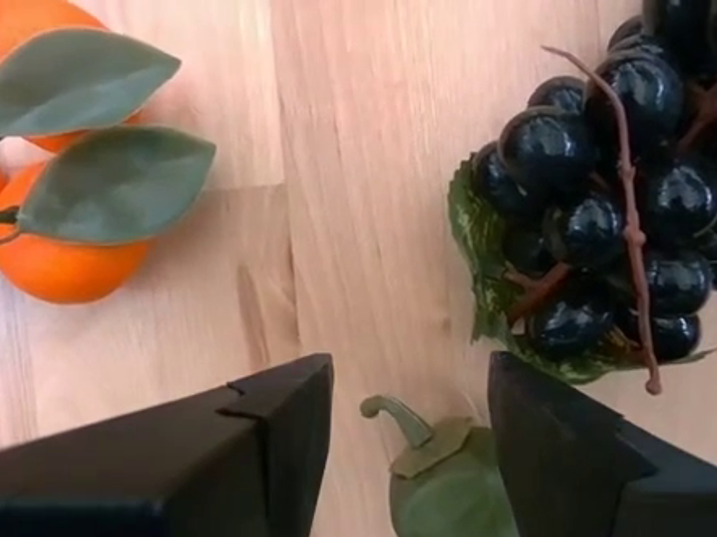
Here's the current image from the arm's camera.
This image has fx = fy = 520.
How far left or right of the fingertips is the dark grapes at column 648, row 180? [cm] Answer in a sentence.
The lateral move that lines the hand up with the dark grapes at column 648, row 180 is 4.8 centimetres right.

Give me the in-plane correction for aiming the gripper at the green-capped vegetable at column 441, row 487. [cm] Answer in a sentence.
The planar move that aligns the end effector with the green-capped vegetable at column 441, row 487 is 1.1 centimetres right and 3.7 centimetres down.

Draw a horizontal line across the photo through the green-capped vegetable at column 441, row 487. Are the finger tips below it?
No.

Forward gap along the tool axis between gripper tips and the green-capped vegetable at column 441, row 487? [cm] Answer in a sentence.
Along the tool axis, the green-capped vegetable at column 441, row 487 sits beyond the tool tip by 1.1 centimetres.

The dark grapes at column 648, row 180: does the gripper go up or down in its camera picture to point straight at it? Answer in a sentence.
Pointing the TCP at the dark grapes at column 648, row 180 means moving it in the image up.

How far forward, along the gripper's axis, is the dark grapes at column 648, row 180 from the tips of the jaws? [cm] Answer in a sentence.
Along the tool axis, the dark grapes at column 648, row 180 sit beyond the tool tip by 1.0 centimetres.

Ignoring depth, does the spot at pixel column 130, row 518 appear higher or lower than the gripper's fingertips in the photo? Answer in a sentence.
In the photo, the spot at pixel column 130, row 518 appears lower than the gripper's fingertips.

